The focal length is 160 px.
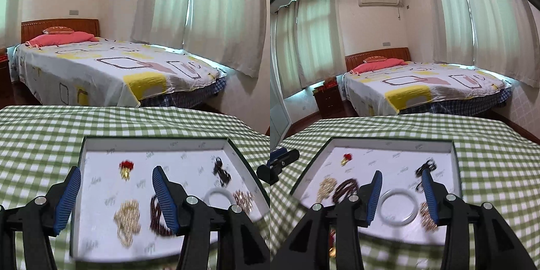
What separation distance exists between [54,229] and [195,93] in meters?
1.049

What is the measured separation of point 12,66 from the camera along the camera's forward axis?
1.534 metres

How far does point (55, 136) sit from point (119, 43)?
1.830 meters

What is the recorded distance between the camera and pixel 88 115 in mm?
400

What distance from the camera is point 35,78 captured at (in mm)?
1011

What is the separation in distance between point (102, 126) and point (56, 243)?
274 mm

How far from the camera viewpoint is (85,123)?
372mm

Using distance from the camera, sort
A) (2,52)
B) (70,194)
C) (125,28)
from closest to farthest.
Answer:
(70,194) → (2,52) → (125,28)

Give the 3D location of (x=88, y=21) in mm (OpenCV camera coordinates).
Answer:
(-742, -1932, 2110)

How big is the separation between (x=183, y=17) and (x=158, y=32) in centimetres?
38.1

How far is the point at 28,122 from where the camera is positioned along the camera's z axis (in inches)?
13.21

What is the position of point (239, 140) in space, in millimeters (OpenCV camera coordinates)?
(318, 18, 406)

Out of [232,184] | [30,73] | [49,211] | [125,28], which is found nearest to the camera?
[49,211]

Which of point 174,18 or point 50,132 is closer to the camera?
point 50,132

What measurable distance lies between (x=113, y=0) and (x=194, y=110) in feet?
8.328

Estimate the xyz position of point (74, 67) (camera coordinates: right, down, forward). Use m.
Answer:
(-0.267, -0.304, 0.626)

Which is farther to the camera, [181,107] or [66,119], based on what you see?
[181,107]

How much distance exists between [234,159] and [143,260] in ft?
0.950

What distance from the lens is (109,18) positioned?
2102 millimetres

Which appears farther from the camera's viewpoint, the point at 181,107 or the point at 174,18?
the point at 174,18

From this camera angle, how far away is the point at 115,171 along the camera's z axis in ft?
0.875

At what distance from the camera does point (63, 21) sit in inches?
70.84

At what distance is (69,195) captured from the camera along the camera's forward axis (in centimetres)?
8.6
